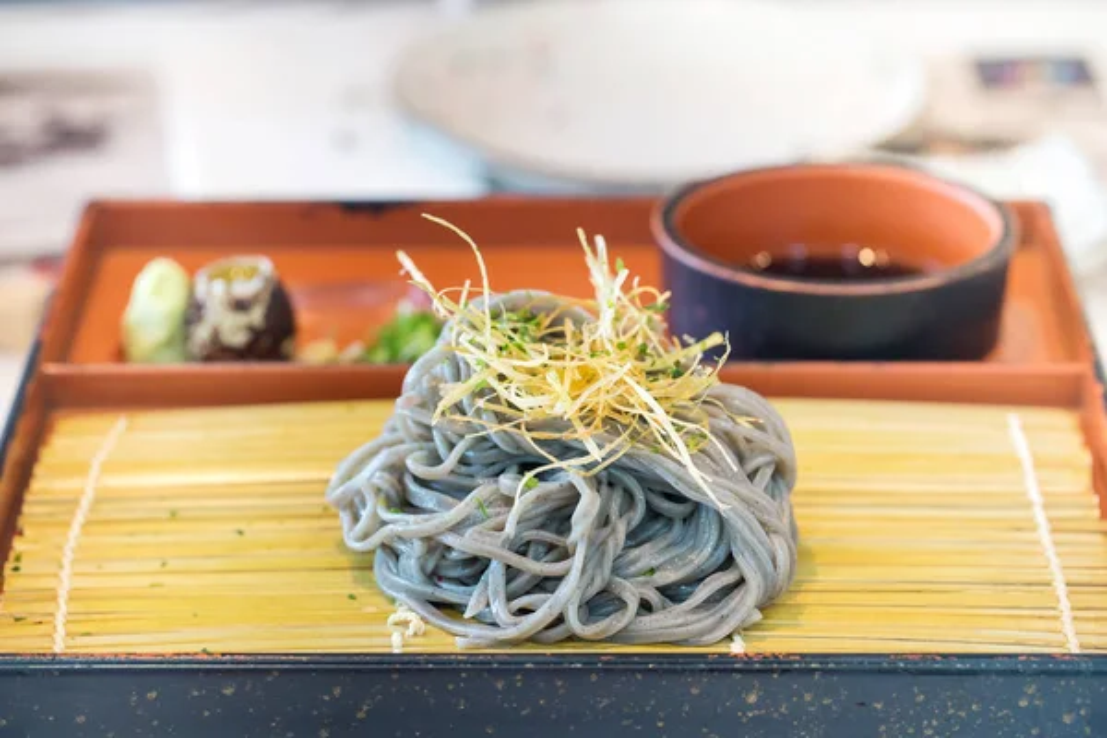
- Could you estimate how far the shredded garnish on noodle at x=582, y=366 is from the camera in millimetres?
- 486 mm
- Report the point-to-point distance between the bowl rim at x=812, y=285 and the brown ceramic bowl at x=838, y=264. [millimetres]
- 78 mm
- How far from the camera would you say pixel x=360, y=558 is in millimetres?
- 503 mm
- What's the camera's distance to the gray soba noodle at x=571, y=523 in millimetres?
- 484 mm
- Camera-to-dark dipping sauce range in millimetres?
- 628 mm
